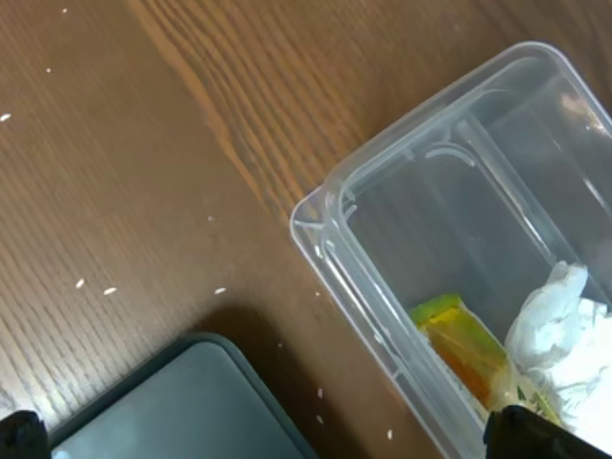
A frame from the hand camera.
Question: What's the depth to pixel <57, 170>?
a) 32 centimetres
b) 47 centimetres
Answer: a

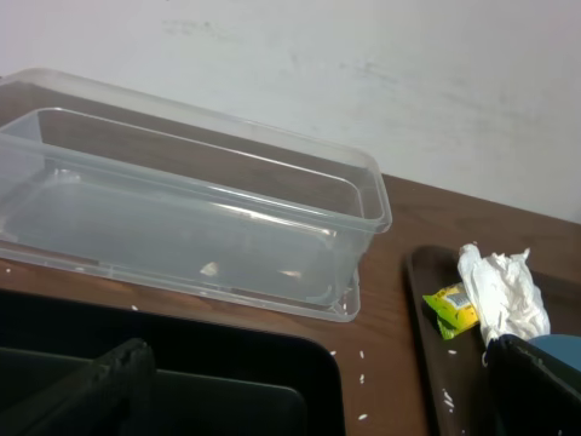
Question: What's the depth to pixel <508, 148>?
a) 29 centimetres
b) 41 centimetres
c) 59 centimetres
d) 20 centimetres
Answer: c

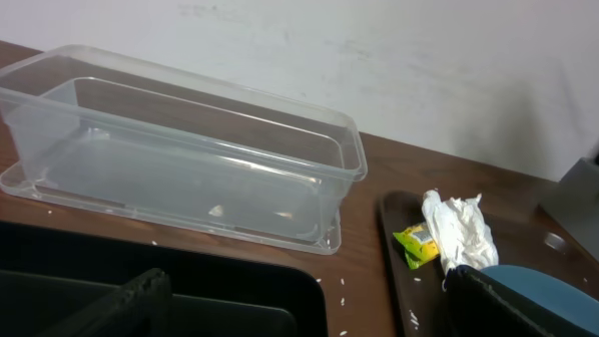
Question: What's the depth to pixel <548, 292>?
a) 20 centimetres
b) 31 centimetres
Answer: b

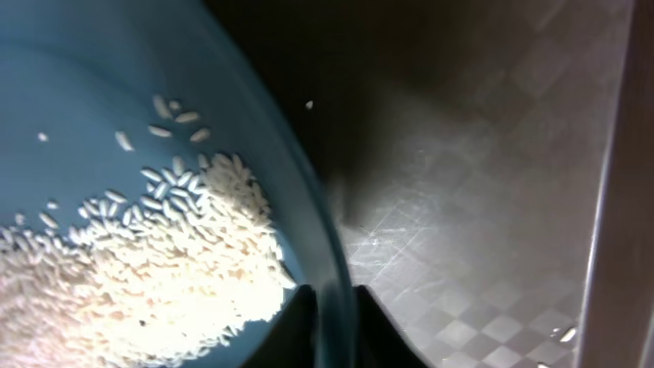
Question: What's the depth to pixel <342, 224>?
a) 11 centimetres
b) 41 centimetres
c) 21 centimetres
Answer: a

